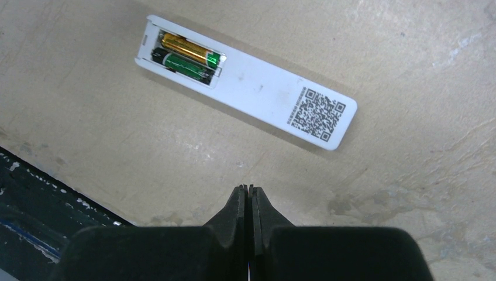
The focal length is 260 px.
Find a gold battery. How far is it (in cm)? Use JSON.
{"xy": [176, 43], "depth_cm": 16.8}
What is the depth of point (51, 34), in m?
0.204
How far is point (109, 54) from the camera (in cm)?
19.8
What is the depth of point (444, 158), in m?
0.168
